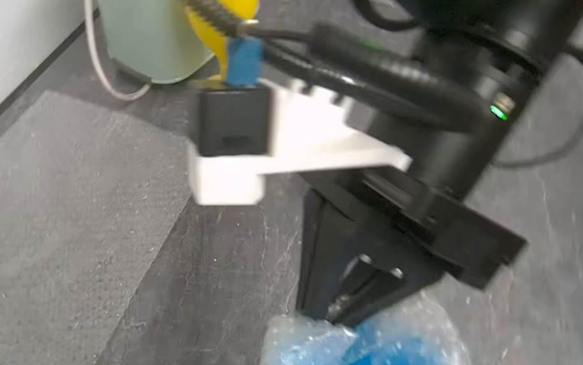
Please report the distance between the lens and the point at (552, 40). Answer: 18.5cm
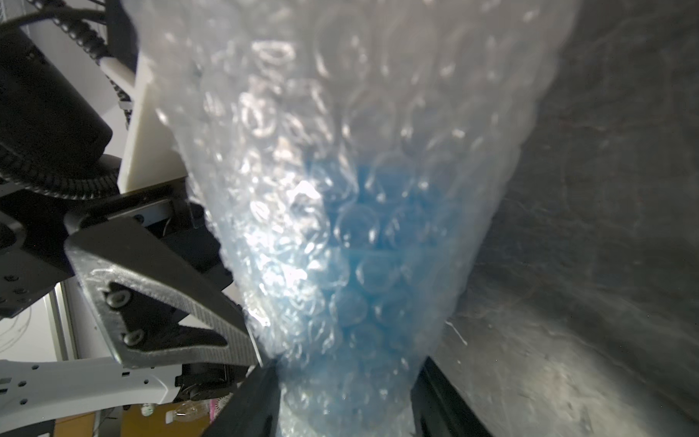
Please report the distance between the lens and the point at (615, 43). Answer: 8.6cm
